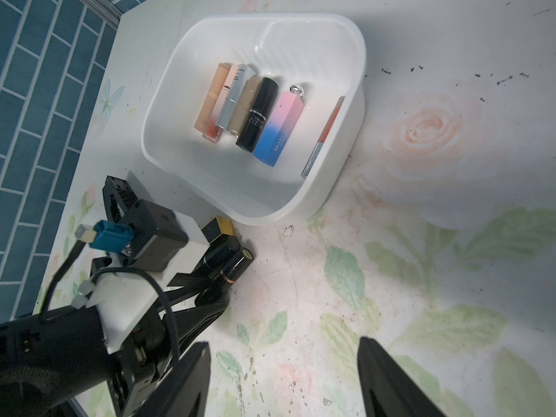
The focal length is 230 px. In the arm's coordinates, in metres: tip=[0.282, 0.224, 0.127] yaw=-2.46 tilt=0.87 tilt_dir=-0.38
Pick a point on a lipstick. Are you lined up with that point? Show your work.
Lipstick: pixel (247, 139)
Going straight down, the gripper lands at: (349, 317)
Offset right in the image ≈ -0.092 m
Offset up in the image ≈ 0.167 m
Image right, in the arm's axes = (cos(yaw), sin(yaw)) = (cos(-2.46), sin(-2.46)) = (-0.777, -0.630)
Image up, in the arm's axes = (-sin(yaw), cos(yaw)) = (0.630, -0.777)
Move = offset right · image right + offset up · image up = -0.092 · (-0.777, -0.630) + 0.167 · (0.630, -0.777) = (0.177, -0.072) m
New position = tip + move = (0.282, 0.224) + (0.177, -0.072) = (0.459, 0.152) m
Distance to move = √(0.177² + (-0.072)²) = 0.191 m
Lined up (within 0.02 m)? 0.191 ≥ 0.02, so no
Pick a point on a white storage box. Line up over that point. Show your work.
White storage box: pixel (305, 49)
Going straight down, the gripper lands at: (349, 317)
Offset right in the image ≈ -0.015 m
Offset up in the image ≈ 0.225 m
Image right, in the arm's axes = (cos(yaw), sin(yaw)) = (cos(-2.46), sin(-2.46)) = (-0.777, -0.630)
Image up, in the arm's axes = (-sin(yaw), cos(yaw)) = (0.630, -0.777)
Move = offset right · image right + offset up · image up = -0.015 · (-0.777, -0.630) + 0.225 · (0.630, -0.777) = (0.153, -0.165) m
New position = tip + move = (0.282, 0.224) + (0.153, -0.165) = (0.435, 0.059) m
Distance to move = √(0.153² + (-0.165)²) = 0.225 m
Lined up already (within 0.02 m)? 0.225 ≥ 0.02, so no
